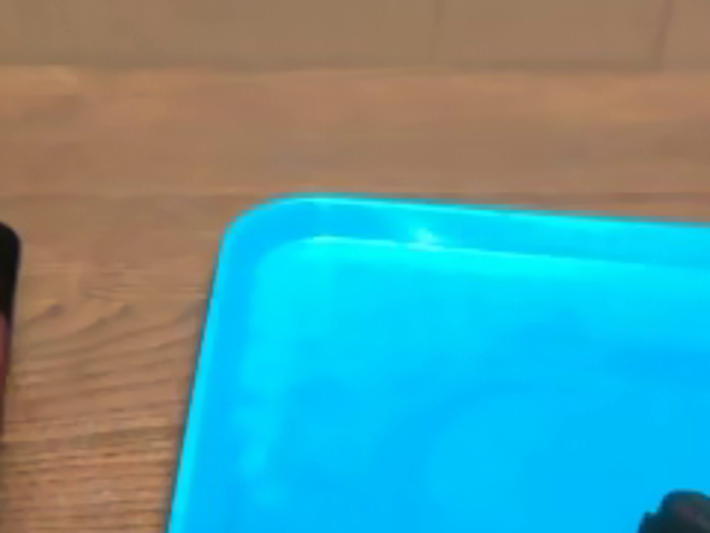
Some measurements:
camera to the spot at pixel 362,205 distance pls
Options: 241 mm | 437 mm
437 mm
How far off is the spot at pixel 72,75 from whoever took this picture?
Options: 1022 mm | 569 mm
569 mm
Which is further into the scene, the spot at pixel 152,152 or the spot at pixel 128,356?
Options: the spot at pixel 152,152 | the spot at pixel 128,356
the spot at pixel 152,152
Using depth, how far is the spot at pixel 51,4 from the spot at pixel 362,205?
Options: 123 mm | 262 mm
262 mm
How far into the scene is the spot at pixel 241,371, counting from the camera?
Options: 990 mm | 358 mm | 595 mm
358 mm
From the spot at pixel 128,356, how far is the spot at pixel 252,436?
Options: 13 mm | 63 mm | 29 mm | 139 mm
63 mm
what is distance of the spot at pixel 51,4 to the camera
Options: 267 mm | 1180 mm | 2481 mm | 561 mm
561 mm
The spot at pixel 152,152 from the spot at pixel 241,371, distance?
Options: 55 mm | 30 mm | 180 mm | 99 mm
180 mm
